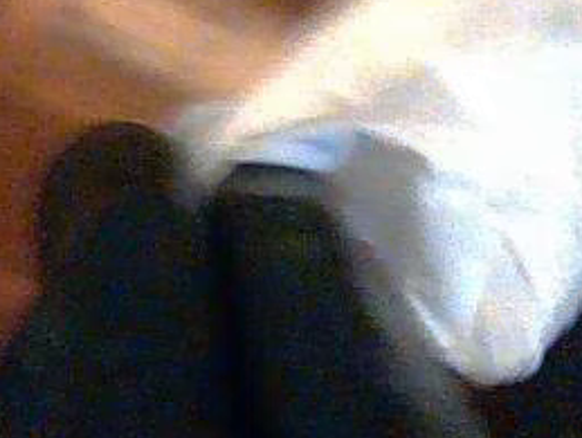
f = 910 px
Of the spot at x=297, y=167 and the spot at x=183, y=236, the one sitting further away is the spot at x=297, y=167.
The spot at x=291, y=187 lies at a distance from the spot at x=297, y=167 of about 0.3 inches.
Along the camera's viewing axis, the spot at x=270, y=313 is 2.6 inches out.
